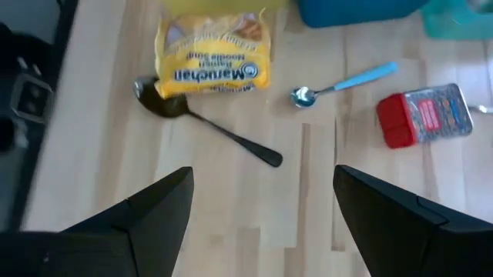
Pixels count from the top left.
If this photo were flipped vertically, top to bottom, would the blue-handled spoon at (303, 95) be on the right or left side of the dark-handled spoon at (170, 108)?
right
From the camera's view, which side of the blue-handled spoon at (303, 95) faces away from the dark-handled spoon at (170, 108), right or left, so a sideways reach there won't hit the dark-handled spoon at (170, 108)?
right
